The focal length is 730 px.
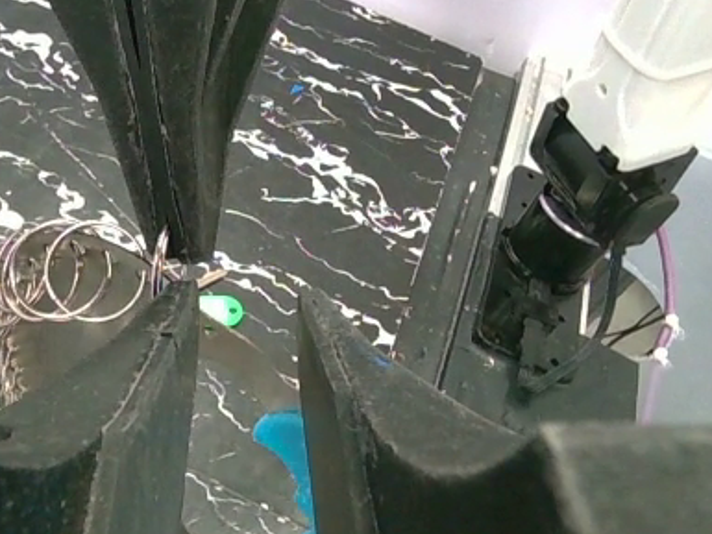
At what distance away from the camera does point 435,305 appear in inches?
20.36

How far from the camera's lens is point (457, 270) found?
0.545m

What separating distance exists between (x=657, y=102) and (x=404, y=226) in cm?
20.0

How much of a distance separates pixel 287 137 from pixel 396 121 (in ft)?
0.356

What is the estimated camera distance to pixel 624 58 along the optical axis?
1.292 ft

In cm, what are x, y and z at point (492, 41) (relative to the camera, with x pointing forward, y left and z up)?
(76.0, -14.1, 23.4)

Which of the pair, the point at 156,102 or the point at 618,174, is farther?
the point at 618,174

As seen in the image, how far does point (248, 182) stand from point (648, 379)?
0.312m

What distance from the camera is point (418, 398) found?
9.1 centimetres

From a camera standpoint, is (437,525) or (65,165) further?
(65,165)

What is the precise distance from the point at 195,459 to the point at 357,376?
0.315 metres

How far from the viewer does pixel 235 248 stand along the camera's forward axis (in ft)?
1.583

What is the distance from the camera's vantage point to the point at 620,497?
0.035 m

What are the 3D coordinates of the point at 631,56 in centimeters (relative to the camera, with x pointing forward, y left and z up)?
(39.0, -14.2, 11.0)

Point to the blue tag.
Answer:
[289, 436]

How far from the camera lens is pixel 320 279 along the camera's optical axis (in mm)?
492

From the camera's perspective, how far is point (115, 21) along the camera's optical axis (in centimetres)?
11.5

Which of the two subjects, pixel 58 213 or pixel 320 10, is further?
pixel 320 10
